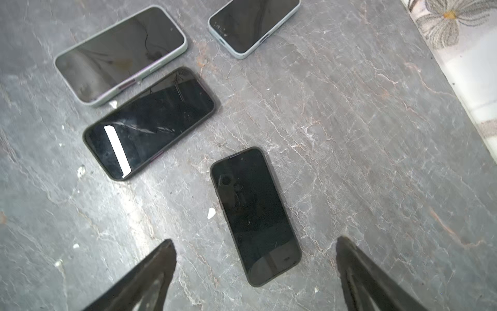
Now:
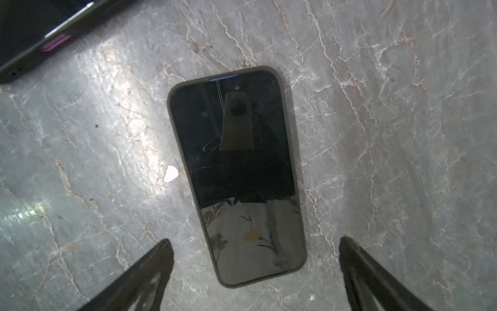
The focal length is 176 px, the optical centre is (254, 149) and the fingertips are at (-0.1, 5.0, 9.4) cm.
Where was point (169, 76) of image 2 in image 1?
[207, 160]
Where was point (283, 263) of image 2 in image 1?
[287, 259]
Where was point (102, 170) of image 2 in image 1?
[172, 218]
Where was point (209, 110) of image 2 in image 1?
[230, 173]
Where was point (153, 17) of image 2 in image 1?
[198, 136]
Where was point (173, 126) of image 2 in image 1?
[213, 184]
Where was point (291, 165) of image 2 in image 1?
[277, 193]
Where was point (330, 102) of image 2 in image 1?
[289, 156]
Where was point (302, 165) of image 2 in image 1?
[283, 193]
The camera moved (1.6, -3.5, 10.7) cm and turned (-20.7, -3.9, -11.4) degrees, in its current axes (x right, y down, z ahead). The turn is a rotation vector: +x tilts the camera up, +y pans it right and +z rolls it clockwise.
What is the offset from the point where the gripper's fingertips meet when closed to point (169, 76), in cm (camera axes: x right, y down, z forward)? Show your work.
In image 1: (207, 160)
Lens distortion: small
Without the rotation = (207, 160) rotated by (20.7, 3.9, 11.4) degrees = (223, 87)
Shift in x = 223 − 169 = 54 px
Pixels from centre = 223 − 254 = -31 px
Depth = (focal length × move right − pixels from centre × move ahead) / shift = (176 × 1.6 − (-31) × 10.7) / 54 = (281.6 − (-331.7)) / 54 = 613.3 / 54 = 11.4 cm
Right of the camera ≈ -5.5 cm
Down from the camera ≈ -4.4 cm
From the fingertips = (right, down, depth) − fingertips = (-5.5, -4.4, 11.4) − (-0.1, 5.0, 9.4) = (-5.4, -9.4, 2.0) cm
Would closing now pinch that exact spot? no
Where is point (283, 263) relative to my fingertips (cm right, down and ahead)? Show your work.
In image 1: (287, 259)
Lens distortion: small
Without the rotation = (287, 259) rotated by (20.7, 3.9, 11.4) degrees = (280, 190)
Shift in y = 190 − 263 = -73 px
Pixels from centre = 190 − 149 = 41 px
Depth = (focal length × move down − pixels from centre × move ahead) / shift = (176 × (-3.5) − 41 × 10.7) / (-73) = (-616 − 438.7) / (-73) = -1054.7 / (-73) = 14.4 cm
Right of the camera ≈ 2.4 cm
Down from the camera ≈ 8.8 cm
From the fingertips = (right, down, depth) − fingertips = (2.4, 8.8, 14.4) − (-0.1, 5.0, 9.4) = (2.5, 3.8, 5.0) cm
Would closing now pinch that exact spot? no
